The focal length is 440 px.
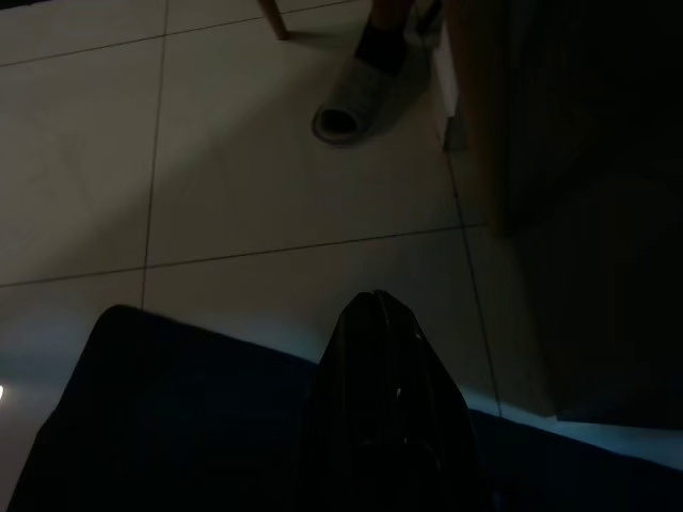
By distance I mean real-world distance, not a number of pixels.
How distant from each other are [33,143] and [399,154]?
795 mm

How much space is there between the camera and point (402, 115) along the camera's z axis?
2.753 ft

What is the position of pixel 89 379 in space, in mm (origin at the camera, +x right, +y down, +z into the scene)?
(-438, 210, 726)

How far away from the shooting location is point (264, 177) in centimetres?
83.4

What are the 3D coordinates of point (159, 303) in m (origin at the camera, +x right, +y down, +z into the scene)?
(-0.335, 0.085, 0.771)

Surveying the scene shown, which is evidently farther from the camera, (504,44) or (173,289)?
(173,289)

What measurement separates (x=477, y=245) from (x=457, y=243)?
3.4 centimetres

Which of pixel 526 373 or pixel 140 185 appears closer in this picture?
pixel 526 373

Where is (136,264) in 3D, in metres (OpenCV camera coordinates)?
(-0.396, 0.015, 0.808)

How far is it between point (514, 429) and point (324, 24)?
0.86 meters

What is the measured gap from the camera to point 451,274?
718 millimetres

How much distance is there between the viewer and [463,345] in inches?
26.48

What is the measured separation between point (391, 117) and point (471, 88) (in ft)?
1.52

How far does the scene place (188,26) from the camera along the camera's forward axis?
3.222 feet

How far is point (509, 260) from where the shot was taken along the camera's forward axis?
2.317 feet

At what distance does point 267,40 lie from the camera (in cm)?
93.2

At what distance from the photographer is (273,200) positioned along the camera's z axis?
81.8 centimetres

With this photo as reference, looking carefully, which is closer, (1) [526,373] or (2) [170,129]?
(1) [526,373]

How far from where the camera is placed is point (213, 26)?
3.180 feet

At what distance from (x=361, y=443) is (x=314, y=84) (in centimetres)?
89.8

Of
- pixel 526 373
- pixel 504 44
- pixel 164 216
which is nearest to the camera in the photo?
pixel 504 44

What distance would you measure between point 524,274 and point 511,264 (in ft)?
0.11

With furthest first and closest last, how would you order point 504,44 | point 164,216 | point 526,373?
1. point 164,216
2. point 526,373
3. point 504,44
